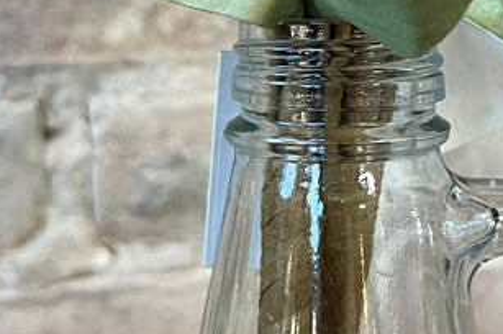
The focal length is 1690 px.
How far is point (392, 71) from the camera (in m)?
0.289
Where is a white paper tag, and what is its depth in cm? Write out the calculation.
Pixel: (220, 157)
Edges: (210, 266), (230, 49)
Size in pixels = √((230 − 210)² + (266 − 49)²) = 218 px
Actual size ≈ 4.2 cm
Distance from the camera = focal length × actual size ÷ size in pixels = 1690 × 4.2 ÷ 218 = 32.6 cm
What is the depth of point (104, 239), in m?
0.436
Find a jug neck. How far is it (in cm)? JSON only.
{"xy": [339, 293], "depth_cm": 29.4}
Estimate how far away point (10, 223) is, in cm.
42.8
